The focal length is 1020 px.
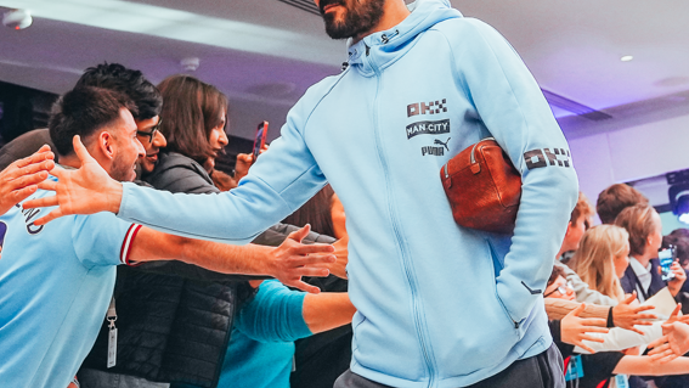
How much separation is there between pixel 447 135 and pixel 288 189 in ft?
1.34

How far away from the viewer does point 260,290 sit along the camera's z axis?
3.09 metres

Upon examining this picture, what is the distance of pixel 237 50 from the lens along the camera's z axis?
24.5 feet

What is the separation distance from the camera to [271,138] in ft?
34.0

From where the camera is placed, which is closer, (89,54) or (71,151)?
(71,151)

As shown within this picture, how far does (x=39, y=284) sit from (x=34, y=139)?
1032 mm

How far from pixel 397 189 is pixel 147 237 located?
0.72 metres

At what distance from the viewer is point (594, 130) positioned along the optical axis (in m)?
9.85

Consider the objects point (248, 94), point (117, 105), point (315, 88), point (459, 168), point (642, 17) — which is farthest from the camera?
point (248, 94)

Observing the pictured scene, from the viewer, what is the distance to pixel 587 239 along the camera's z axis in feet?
15.2

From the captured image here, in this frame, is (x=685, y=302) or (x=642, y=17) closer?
(x=685, y=302)

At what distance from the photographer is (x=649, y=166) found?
9505mm

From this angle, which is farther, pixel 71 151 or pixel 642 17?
pixel 642 17

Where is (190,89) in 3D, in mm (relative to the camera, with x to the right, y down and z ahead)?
(-484, -329, 3210)

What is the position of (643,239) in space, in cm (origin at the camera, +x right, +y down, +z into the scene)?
(163, 25, 548)

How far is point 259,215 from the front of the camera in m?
2.10

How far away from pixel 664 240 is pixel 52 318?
542cm

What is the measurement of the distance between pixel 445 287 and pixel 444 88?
382mm

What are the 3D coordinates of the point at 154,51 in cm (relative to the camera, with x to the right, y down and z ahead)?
(-138, -103, 742)

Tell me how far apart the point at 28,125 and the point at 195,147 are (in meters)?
5.18

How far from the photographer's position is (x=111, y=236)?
91.6 inches

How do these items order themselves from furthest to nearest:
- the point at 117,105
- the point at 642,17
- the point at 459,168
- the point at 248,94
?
the point at 248,94
the point at 642,17
the point at 117,105
the point at 459,168

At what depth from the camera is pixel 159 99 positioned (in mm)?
2949
